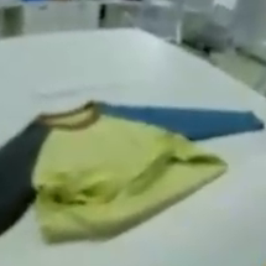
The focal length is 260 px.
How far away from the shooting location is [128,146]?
483mm

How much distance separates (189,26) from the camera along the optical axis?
3.445m

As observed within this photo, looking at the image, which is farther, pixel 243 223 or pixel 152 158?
pixel 152 158

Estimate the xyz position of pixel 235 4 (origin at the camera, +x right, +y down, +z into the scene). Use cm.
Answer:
(193.9, -239.8, 420.7)

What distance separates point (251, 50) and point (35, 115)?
5089 millimetres

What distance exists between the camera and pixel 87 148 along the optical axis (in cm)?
46.0

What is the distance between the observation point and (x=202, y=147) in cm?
53.5

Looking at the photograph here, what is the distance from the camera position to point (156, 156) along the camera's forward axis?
0.432 metres

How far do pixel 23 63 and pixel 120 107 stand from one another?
381 millimetres

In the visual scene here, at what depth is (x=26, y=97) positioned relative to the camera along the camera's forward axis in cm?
59.0

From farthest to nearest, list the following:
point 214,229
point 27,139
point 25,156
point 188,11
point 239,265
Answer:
point 188,11 > point 27,139 > point 25,156 > point 214,229 > point 239,265

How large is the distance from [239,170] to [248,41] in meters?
4.992

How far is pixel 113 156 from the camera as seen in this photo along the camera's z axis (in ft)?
1.476

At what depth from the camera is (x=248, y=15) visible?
14.581ft

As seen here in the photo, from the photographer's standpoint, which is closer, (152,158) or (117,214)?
(117,214)

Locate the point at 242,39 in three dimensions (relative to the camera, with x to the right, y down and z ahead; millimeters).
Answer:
(2190, -1896, 4712)

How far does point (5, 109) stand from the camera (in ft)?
1.747

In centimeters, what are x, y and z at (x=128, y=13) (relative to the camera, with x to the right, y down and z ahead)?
(-2.2, -120.1, 244.6)

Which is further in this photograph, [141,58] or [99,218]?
[141,58]

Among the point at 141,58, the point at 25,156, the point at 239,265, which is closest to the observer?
the point at 239,265

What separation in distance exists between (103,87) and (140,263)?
19.27 inches

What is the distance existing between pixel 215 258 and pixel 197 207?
0.302ft

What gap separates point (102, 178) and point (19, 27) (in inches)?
94.79
